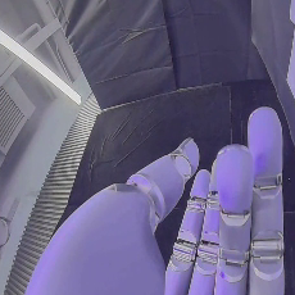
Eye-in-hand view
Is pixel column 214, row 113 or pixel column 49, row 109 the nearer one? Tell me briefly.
Going with pixel column 214, row 113.
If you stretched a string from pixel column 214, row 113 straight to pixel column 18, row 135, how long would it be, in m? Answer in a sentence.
It's about 2.1 meters.
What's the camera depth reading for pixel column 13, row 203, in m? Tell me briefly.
Somewhere near 1.5 meters.
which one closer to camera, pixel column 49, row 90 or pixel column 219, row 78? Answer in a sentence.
That's pixel column 219, row 78.
